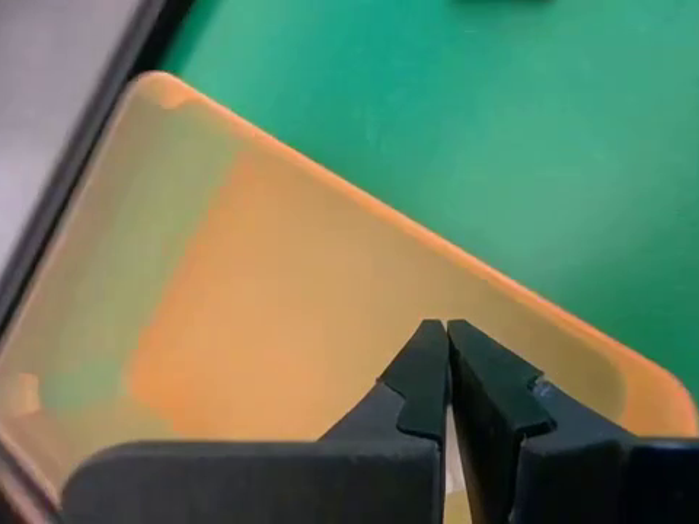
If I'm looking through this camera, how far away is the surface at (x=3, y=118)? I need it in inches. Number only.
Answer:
70.0
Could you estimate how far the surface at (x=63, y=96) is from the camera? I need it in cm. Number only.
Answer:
167.1
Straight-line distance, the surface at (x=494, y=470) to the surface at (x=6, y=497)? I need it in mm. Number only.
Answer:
384
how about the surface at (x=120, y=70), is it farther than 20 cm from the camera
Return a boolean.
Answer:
True
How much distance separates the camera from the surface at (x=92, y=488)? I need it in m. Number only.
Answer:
0.037
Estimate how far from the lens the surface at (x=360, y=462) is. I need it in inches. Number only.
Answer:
1.3
